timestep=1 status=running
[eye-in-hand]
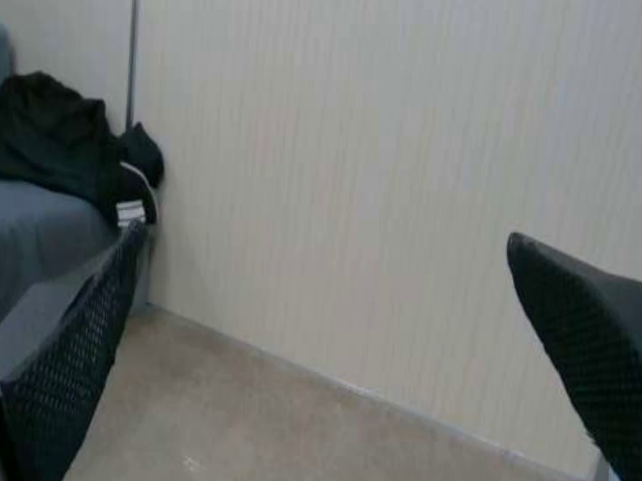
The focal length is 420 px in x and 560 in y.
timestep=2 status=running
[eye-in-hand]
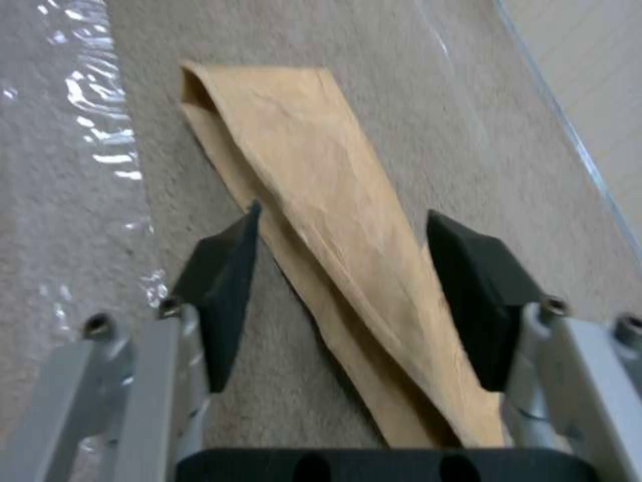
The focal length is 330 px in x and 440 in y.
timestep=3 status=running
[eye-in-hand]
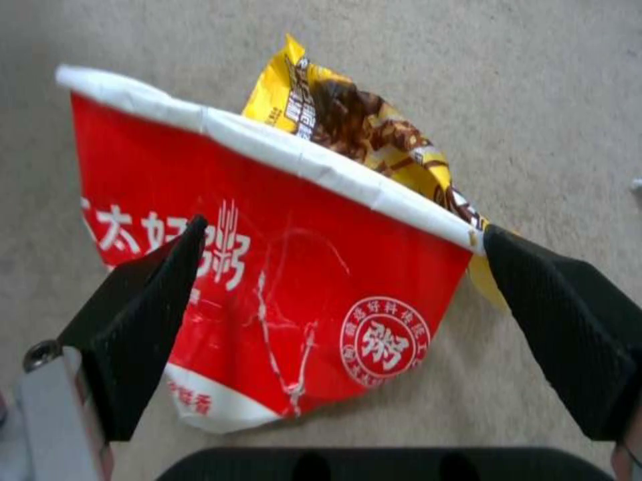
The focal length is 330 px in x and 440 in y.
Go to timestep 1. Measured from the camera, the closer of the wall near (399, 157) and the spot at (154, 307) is the wall near (399, 157).
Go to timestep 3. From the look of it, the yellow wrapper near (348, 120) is 20.5 cm from the camera.
